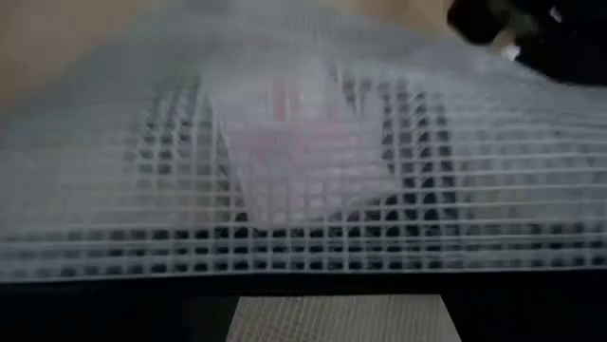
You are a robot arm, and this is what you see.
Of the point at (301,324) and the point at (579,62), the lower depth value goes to the point at (301,324).
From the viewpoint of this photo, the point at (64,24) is 163 millimetres away.
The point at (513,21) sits 177 millimetres from the camera.
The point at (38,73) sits 145 millimetres from the camera.
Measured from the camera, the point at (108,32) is 170 millimetres away.
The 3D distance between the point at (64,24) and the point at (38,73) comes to 37 millimetres.
